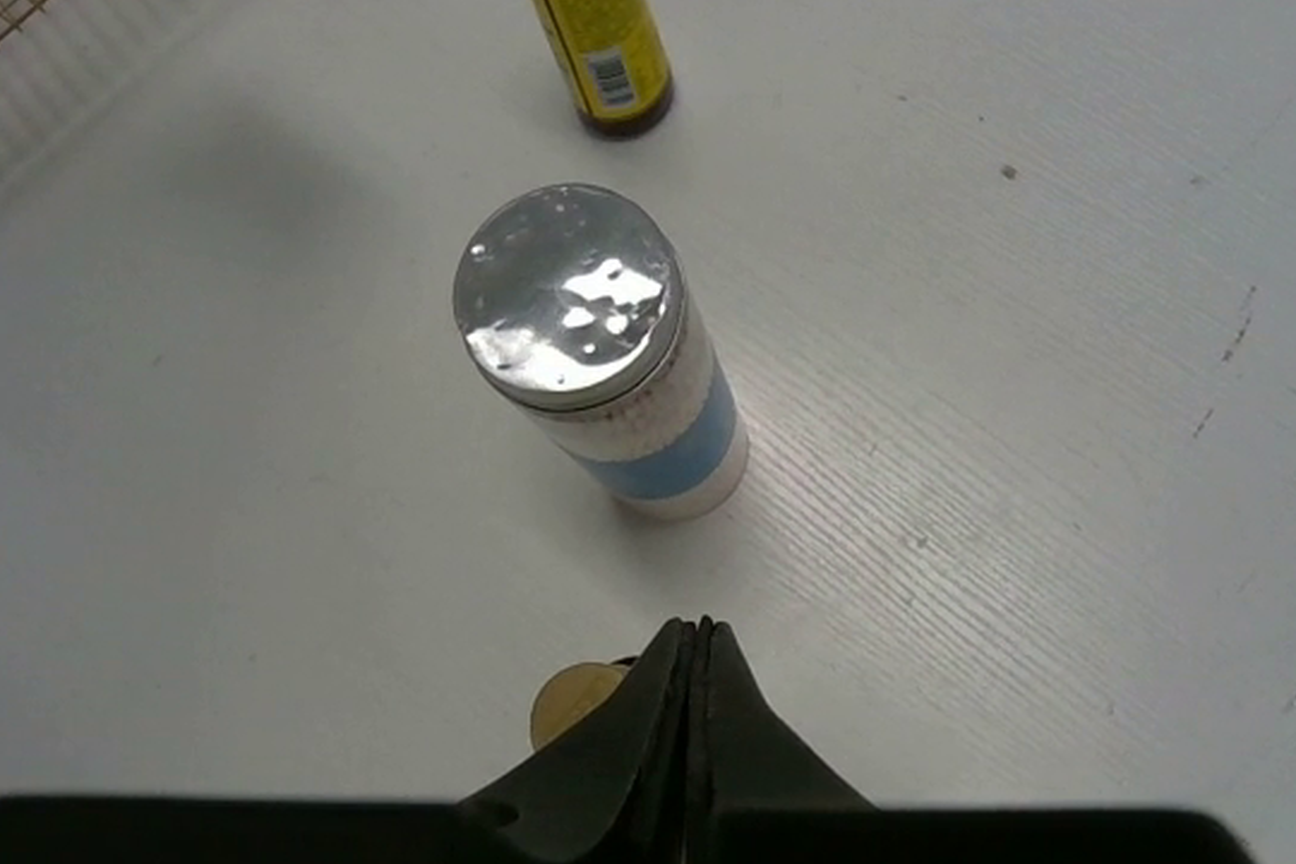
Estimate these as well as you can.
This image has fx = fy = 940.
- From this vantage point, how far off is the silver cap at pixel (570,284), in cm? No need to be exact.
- 23 centimetres
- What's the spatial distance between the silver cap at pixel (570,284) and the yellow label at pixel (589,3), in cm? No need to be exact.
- 16 centimetres
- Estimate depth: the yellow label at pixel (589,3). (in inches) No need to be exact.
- 13 inches
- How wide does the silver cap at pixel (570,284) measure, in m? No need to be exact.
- 0.06 metres
